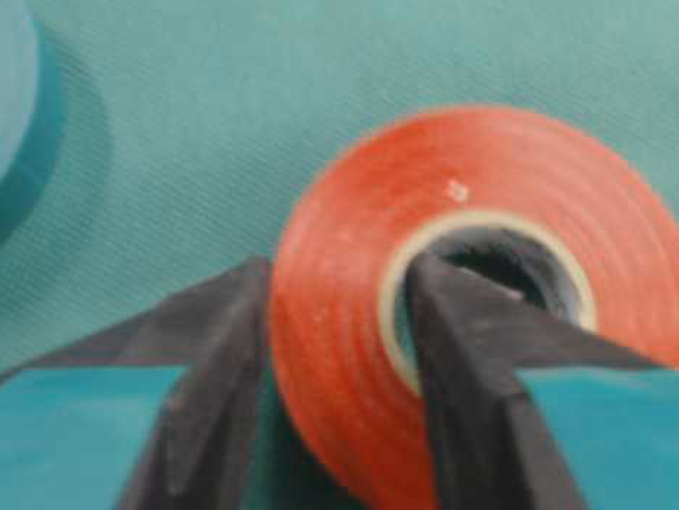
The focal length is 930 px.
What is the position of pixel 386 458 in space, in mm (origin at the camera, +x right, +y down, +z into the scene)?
(7, 31, 141)

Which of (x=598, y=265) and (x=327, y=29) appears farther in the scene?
(x=327, y=29)

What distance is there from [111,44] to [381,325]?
8.0 cm

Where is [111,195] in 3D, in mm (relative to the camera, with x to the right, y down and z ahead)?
(-44, -11, 176)

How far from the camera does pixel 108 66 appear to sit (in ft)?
0.598

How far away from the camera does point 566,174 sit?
153 millimetres

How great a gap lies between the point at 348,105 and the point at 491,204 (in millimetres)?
44

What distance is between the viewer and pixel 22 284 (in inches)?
6.76

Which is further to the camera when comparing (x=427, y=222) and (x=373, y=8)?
(x=373, y=8)

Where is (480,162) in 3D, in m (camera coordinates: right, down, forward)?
(0.023, -0.015, 0.152)

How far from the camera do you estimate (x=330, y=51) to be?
7.23 inches

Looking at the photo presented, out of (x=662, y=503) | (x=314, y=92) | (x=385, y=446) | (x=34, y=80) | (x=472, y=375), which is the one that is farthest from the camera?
(x=314, y=92)

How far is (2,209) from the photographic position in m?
0.164

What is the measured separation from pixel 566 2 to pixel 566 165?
0.165 ft

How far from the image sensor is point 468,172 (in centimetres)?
15.1

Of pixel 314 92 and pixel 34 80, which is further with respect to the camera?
pixel 314 92

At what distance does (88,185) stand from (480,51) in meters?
0.081

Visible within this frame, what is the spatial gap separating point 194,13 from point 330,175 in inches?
2.24

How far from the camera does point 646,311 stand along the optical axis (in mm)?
148

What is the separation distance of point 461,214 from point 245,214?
4.6 cm

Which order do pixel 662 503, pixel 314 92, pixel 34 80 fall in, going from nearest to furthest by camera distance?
1. pixel 662 503
2. pixel 34 80
3. pixel 314 92

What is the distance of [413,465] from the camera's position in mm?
143

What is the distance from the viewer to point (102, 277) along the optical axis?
0.172 meters
